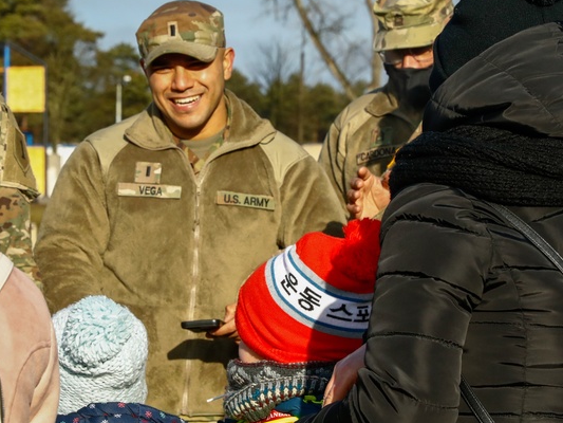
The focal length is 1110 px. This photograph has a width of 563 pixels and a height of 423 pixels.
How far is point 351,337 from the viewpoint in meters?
2.79

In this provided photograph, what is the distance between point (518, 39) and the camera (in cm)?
221

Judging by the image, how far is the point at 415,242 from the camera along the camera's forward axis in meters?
2.05

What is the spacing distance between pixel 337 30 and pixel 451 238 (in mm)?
23946

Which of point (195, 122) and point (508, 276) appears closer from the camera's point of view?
point (508, 276)

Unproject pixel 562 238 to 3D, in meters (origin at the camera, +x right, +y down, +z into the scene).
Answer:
(0.52, 0.05, 2.14)

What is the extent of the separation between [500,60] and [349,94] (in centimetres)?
2343

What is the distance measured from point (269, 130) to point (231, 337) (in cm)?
82

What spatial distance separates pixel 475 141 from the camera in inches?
84.2

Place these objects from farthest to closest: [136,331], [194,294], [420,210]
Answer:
[194,294], [136,331], [420,210]

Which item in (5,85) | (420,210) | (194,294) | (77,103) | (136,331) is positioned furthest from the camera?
(77,103)

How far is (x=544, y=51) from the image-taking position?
2185 millimetres

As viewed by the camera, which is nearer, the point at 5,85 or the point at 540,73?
the point at 540,73

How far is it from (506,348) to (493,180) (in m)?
0.31

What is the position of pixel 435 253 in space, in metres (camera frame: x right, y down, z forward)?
(0.27, 0.07, 2.02)

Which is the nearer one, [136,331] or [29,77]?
[136,331]

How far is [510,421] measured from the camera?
6.97 ft

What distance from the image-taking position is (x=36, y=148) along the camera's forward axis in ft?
66.1

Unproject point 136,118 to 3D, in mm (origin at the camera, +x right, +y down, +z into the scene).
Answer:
(-534, -342, 4092)

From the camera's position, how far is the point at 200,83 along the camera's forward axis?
3.98m

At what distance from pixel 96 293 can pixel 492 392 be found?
6.40 feet

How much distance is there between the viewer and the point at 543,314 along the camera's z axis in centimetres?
210

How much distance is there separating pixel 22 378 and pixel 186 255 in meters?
2.01
